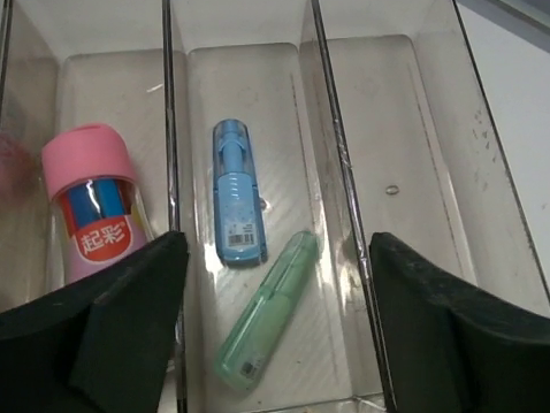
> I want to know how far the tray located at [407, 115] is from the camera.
about 28 cm
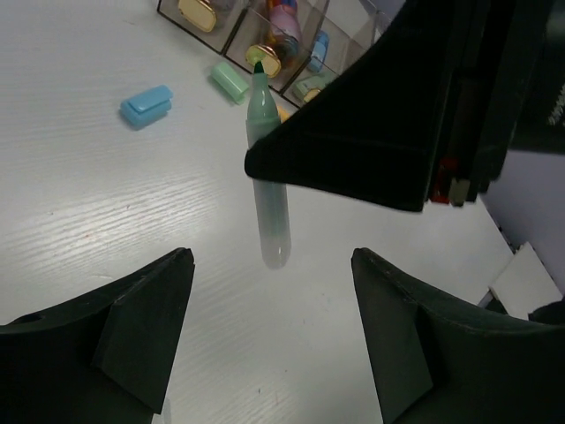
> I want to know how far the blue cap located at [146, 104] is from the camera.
about 29 cm
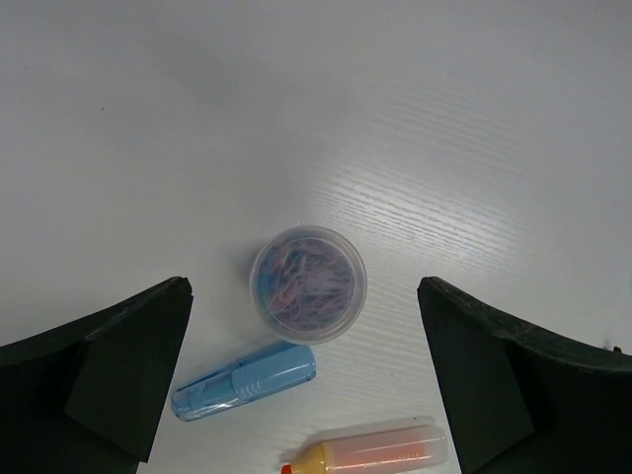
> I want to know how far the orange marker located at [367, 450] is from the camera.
about 23 cm
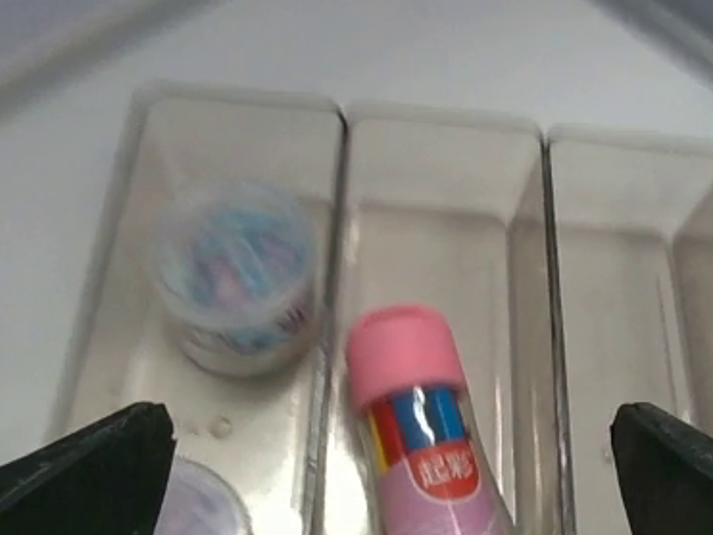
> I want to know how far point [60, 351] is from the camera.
about 31 cm
